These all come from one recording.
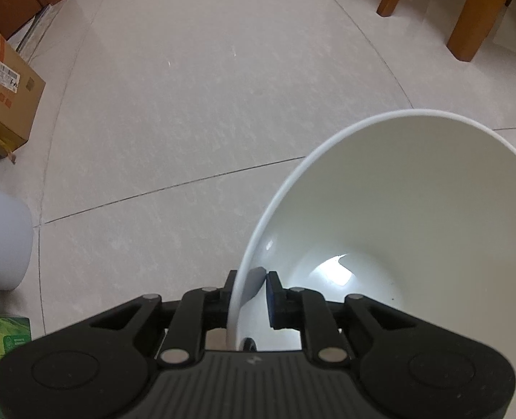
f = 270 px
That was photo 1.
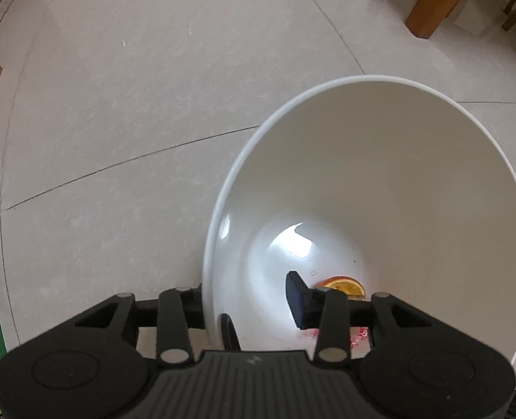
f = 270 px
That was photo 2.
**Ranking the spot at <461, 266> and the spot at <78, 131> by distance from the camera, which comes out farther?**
The spot at <78, 131>

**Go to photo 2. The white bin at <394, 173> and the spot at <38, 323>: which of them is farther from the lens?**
The spot at <38, 323>

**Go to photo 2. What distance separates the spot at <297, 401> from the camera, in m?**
0.046 m

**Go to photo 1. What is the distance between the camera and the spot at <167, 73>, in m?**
0.457 m

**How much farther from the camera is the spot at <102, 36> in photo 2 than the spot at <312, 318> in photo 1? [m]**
0.332 m

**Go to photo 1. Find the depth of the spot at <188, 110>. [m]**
0.421 m

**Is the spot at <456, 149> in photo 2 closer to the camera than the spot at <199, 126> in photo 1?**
Yes

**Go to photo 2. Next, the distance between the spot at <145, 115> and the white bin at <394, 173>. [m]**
0.350 m

